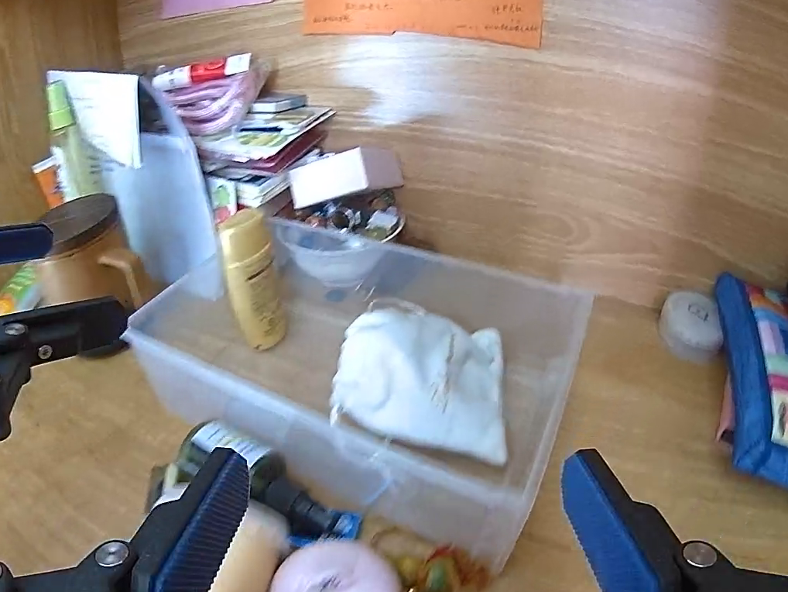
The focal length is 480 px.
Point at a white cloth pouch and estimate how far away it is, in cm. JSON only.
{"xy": [426, 385], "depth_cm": 25.9}
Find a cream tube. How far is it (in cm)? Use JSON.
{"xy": [244, 583], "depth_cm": 18.2}
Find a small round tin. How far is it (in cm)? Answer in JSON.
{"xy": [690, 323], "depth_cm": 34.0}
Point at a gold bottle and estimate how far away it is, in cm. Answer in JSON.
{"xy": [254, 277], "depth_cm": 32.1}
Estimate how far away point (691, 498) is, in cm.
24.9
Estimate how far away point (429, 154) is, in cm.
39.6
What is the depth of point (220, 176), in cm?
35.9
